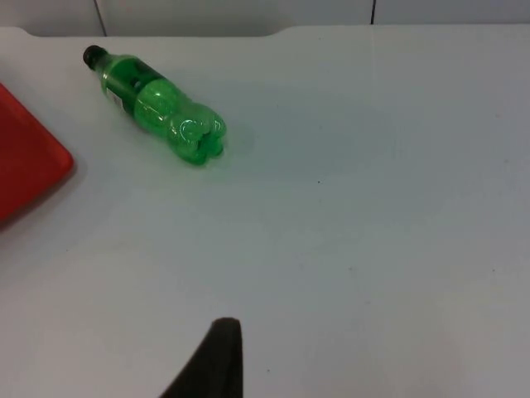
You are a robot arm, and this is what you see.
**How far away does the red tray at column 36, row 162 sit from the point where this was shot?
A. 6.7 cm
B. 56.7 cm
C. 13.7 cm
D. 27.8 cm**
B

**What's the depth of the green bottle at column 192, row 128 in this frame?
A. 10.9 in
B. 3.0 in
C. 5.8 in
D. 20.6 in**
D

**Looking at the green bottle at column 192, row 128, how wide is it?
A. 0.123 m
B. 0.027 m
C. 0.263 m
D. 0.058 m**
D

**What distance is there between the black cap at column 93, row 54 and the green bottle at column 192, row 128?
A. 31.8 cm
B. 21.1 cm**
B

